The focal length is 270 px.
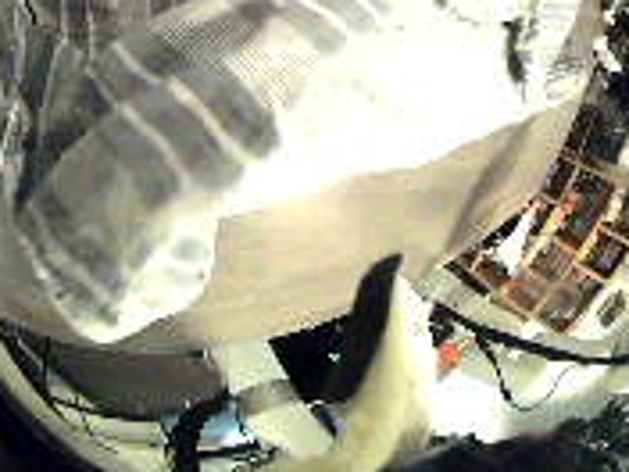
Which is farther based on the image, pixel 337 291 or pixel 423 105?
pixel 337 291

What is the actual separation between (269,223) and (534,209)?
6.685 ft

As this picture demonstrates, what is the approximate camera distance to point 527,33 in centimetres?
16.2

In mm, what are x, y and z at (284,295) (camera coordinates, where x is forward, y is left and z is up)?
(320, 33, -65)

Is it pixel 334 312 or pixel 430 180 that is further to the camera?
pixel 334 312

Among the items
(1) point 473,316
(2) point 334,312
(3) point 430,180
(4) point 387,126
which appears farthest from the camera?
(1) point 473,316

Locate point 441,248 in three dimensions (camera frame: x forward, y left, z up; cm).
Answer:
(48.9, -22.3, -3.7)

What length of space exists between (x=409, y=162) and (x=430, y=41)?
0.105 meters

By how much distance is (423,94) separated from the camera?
0.172 metres

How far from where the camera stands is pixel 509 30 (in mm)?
170

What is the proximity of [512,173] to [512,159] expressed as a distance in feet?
0.220

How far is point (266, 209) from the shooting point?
21.5 centimetres

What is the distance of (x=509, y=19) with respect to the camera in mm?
161

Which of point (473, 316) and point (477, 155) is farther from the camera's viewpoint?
point (473, 316)

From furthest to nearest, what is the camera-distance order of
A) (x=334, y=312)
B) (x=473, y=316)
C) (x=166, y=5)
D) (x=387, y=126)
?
(x=473, y=316), (x=334, y=312), (x=387, y=126), (x=166, y=5)

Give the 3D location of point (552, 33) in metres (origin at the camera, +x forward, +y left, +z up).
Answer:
(0.172, -0.279, 0.198)

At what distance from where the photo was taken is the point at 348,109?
0.147 m

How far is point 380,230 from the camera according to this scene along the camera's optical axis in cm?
32.2

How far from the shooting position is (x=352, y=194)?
0.249 m

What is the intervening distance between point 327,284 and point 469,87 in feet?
0.884

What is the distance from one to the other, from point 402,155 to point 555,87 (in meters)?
0.342

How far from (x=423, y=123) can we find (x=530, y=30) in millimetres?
168

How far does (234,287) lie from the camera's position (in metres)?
0.271
